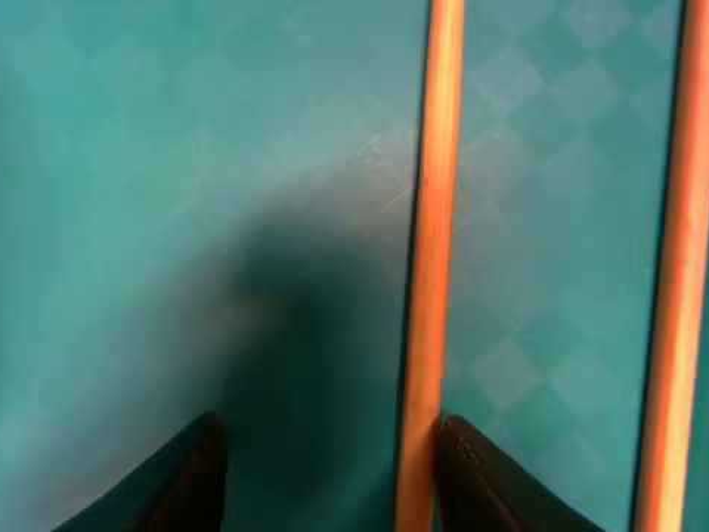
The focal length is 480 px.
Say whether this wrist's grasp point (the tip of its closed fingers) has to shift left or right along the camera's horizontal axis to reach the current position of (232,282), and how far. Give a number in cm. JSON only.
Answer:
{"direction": "left", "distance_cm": 2.1}

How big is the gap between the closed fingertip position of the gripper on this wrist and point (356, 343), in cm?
2.0

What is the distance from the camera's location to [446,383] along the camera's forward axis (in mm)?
104

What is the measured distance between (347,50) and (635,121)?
0.065 metres

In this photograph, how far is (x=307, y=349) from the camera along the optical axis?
0.102 metres

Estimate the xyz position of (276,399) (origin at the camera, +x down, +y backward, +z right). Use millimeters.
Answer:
(28, -101, -17)

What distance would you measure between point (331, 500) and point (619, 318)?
7.3 cm

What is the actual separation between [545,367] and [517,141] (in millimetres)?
49

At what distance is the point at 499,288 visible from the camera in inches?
4.13

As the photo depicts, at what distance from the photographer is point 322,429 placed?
10.2 cm

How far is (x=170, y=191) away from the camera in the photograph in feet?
0.330

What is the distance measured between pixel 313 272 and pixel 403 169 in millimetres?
30

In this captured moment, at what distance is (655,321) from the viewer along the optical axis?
10.7 centimetres

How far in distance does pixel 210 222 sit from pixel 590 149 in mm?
84

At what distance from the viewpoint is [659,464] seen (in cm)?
10.3

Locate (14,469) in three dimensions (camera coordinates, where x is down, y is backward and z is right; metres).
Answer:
(0.043, -0.096, -0.072)

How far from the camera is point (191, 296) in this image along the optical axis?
100 millimetres

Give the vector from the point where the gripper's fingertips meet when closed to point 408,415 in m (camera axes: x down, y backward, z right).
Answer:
(-0.003, -0.006, 0.016)

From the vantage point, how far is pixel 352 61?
104mm

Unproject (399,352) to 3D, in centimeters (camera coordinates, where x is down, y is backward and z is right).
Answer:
(1.8, -10.3, 0.9)
